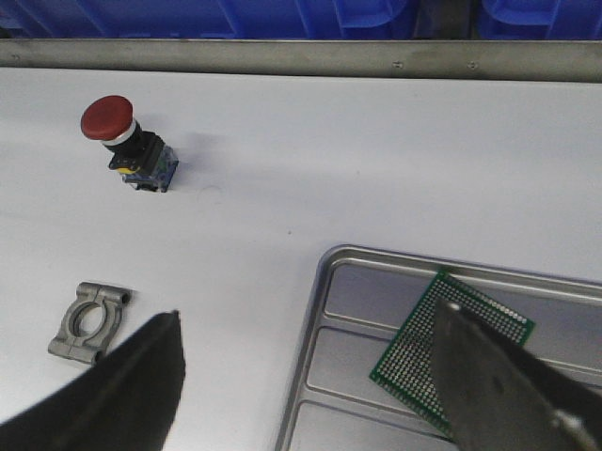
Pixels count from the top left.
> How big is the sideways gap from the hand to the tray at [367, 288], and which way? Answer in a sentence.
Laterally, the tray at [367, 288] lies away from the gripper tips by 4.0 cm right.
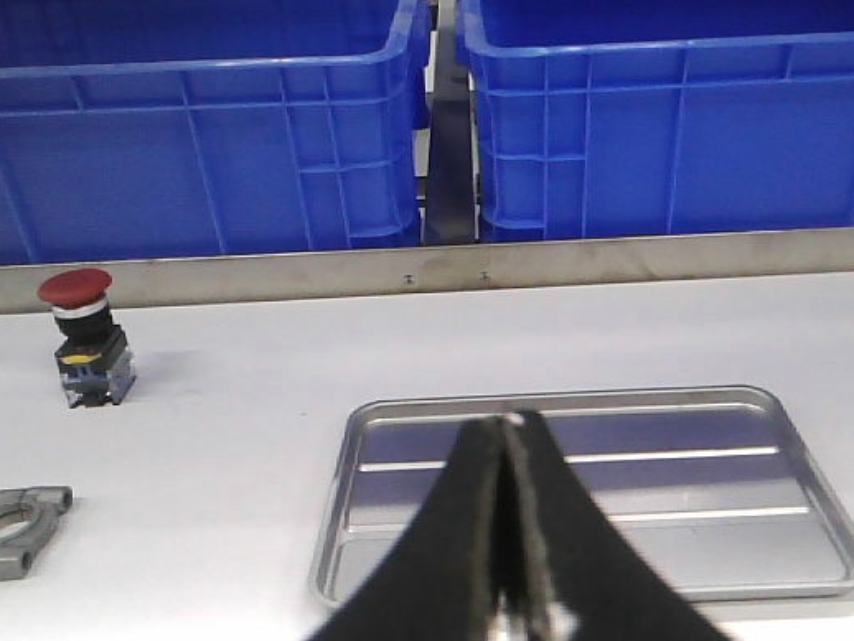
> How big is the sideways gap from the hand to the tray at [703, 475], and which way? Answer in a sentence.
Laterally, the tray at [703, 475] lies away from the gripper tips by 10.1 cm right.
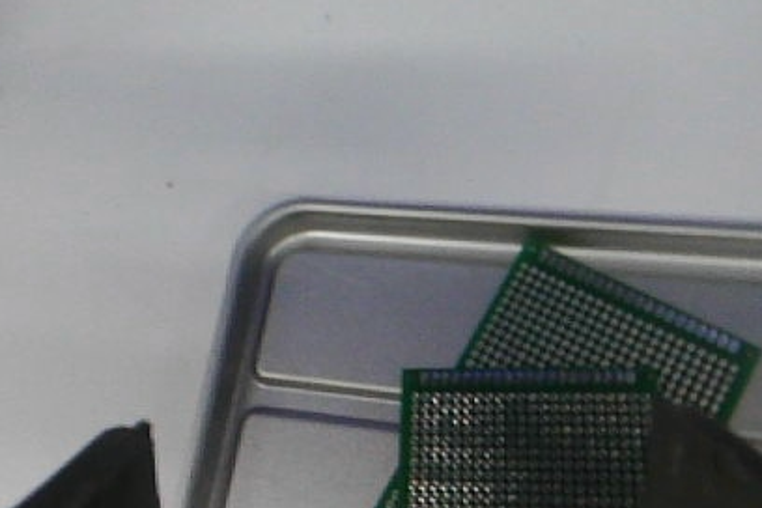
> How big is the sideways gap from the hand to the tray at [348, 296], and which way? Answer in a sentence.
Laterally, the tray at [348, 296] lies away from the gripper tips by 1.3 cm left.
